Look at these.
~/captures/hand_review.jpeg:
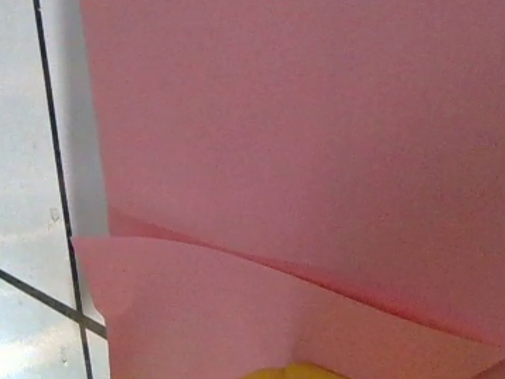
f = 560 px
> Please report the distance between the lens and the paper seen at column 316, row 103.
In camera coordinates, the paper seen at column 316, row 103 has a depth of 81 millimeters.
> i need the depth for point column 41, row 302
The camera is separated from point column 41, row 302 by 185 millimeters.
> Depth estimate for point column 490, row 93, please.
As far as I can tell, point column 490, row 93 is 61 millimeters from the camera.
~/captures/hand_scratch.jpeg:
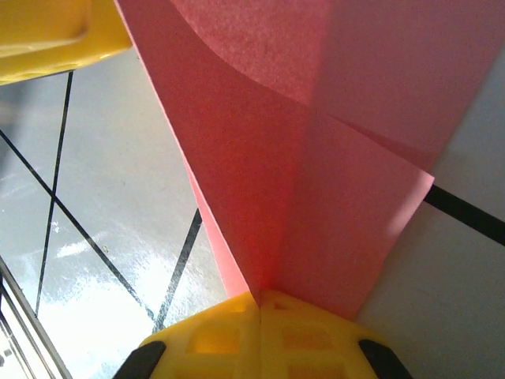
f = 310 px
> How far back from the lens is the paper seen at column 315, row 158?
The paper seen at column 315, row 158 appears at a camera distance of 79 millimeters.
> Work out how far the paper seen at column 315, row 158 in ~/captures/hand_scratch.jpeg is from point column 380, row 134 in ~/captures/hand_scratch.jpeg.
In the real scene, the paper seen at column 315, row 158 in ~/captures/hand_scratch.jpeg and point column 380, row 134 in ~/captures/hand_scratch.jpeg are separated by 16 millimeters, point to point.
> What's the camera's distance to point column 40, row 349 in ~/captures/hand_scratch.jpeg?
Point column 40, row 349 in ~/captures/hand_scratch.jpeg is at a depth of 215 millimeters.
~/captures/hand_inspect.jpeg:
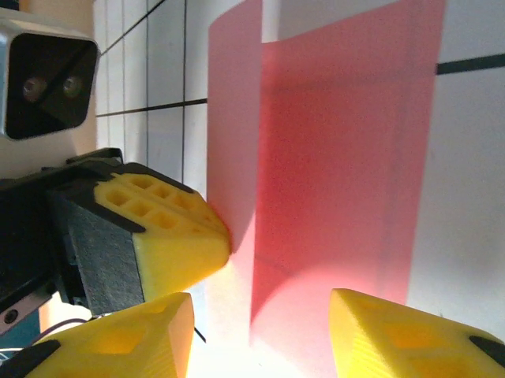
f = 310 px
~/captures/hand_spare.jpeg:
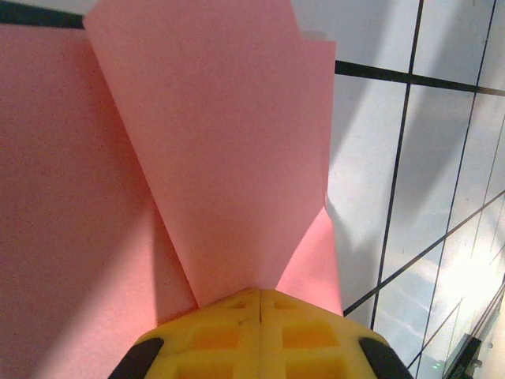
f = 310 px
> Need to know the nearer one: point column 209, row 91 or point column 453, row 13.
Of point column 209, row 91 and point column 453, row 13, the one in front from the camera's view is point column 209, row 91.
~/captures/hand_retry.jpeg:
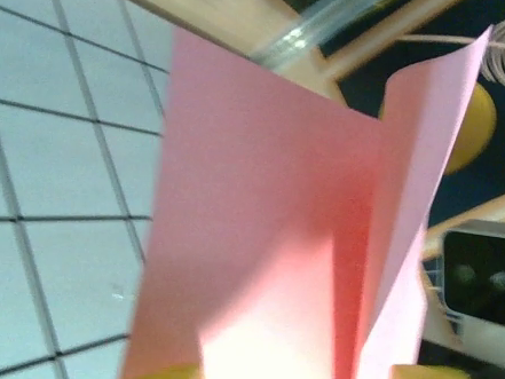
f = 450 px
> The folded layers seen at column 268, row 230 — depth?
The distance from the camera to the folded layers seen at column 268, row 230 comes out to 110 millimeters.
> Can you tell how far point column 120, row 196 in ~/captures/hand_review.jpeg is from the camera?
Seen from the camera, point column 120, row 196 in ~/captures/hand_review.jpeg lies at a depth of 130 millimeters.
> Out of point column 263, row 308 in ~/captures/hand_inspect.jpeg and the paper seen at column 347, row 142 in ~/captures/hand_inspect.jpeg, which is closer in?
For point column 263, row 308 in ~/captures/hand_inspect.jpeg versus the paper seen at column 347, row 142 in ~/captures/hand_inspect.jpeg, closer to the camera is the paper seen at column 347, row 142 in ~/captures/hand_inspect.jpeg.
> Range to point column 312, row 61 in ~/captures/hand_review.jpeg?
From where the picture was taken, point column 312, row 61 in ~/captures/hand_review.jpeg is about 80 millimeters away.
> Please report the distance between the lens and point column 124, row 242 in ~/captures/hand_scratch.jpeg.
The range from the camera to point column 124, row 242 in ~/captures/hand_scratch.jpeg is 137 millimeters.
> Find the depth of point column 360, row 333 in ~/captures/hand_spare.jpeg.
The estimated depth of point column 360, row 333 in ~/captures/hand_spare.jpeg from the camera is 66 millimeters.
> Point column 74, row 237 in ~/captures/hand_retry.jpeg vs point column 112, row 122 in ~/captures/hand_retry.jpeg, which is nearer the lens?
When point column 74, row 237 in ~/captures/hand_retry.jpeg and point column 112, row 122 in ~/captures/hand_retry.jpeg are compared by distance to the camera, the closer is point column 74, row 237 in ~/captures/hand_retry.jpeg.
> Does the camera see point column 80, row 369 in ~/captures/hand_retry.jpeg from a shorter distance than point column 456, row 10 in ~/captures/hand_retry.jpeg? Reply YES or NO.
YES
